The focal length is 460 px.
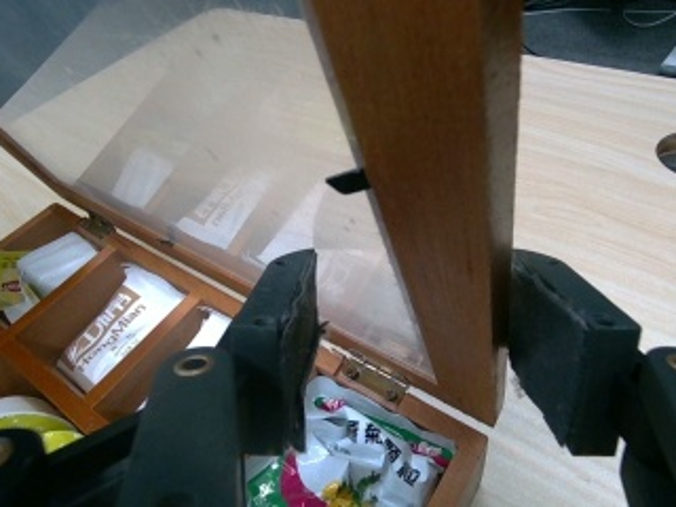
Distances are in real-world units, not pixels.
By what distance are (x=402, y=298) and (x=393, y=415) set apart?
7.2cm

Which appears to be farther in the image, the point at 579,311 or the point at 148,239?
the point at 148,239

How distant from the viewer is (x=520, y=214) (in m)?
0.261

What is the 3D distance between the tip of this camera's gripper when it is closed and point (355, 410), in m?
0.066

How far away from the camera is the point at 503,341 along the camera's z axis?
0.303 feet

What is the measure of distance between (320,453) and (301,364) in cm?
8.7

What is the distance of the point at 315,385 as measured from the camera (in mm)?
165

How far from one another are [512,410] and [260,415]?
0.504 ft

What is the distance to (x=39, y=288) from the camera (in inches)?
9.21

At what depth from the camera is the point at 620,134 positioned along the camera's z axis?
0.291 m

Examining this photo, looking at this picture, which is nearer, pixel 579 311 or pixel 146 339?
pixel 579 311

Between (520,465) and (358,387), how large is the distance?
79 millimetres

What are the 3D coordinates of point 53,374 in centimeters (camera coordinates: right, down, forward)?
(-11.2, 4.8, 18.9)

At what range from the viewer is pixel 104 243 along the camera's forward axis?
0.783ft

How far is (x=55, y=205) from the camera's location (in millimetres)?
264

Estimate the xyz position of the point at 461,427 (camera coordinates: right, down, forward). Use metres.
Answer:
(0.039, 0.055, 0.143)

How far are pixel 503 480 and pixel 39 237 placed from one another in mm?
260

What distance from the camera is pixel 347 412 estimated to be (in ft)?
0.514

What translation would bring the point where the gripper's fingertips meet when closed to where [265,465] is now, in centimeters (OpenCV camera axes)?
(-4.1, 6.4, 4.2)

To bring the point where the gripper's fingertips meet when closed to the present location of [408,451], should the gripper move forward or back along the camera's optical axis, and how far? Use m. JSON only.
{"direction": "forward", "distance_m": 0.034}

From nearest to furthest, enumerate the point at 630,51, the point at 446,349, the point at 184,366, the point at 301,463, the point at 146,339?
the point at 184,366 → the point at 446,349 → the point at 301,463 → the point at 146,339 → the point at 630,51

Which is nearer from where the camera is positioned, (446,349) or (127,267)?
(446,349)

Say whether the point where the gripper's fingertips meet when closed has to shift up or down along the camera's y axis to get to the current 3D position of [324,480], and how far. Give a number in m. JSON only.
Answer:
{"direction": "down", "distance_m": 0.066}

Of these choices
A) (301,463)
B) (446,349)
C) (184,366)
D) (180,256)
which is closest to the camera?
(184,366)

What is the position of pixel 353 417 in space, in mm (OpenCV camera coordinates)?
(6, 55, 155)

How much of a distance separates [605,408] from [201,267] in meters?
0.173

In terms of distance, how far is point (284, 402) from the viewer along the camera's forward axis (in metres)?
0.071
